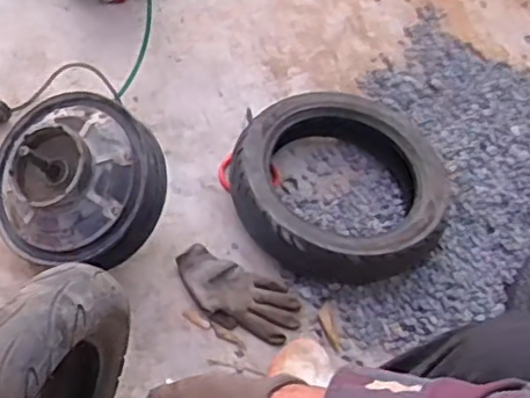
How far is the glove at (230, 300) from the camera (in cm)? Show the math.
Opposite edges: (177, 269), (300, 325)
Physical size: about 21.6 cm
Size in pixels = sqrt((300 - 177)^2 + (325 - 269)^2) = 135 px
Focal length: about 700 px
Distance = focal length * physical size / size in pixels = 700 * 21.6 / 135 = 112.0 cm
